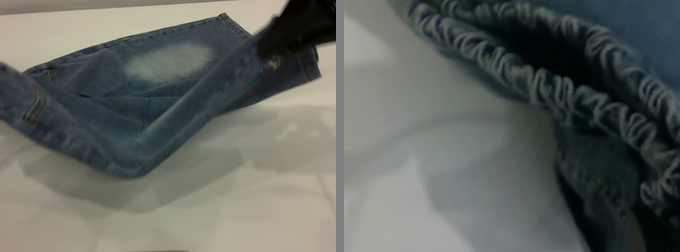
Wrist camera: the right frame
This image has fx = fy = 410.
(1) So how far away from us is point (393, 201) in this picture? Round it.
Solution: Depth: 22 centimetres.
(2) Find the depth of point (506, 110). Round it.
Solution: Estimated at 24 centimetres.
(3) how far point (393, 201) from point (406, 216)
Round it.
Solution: It comes to 1 centimetre.
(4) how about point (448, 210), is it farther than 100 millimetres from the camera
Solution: yes
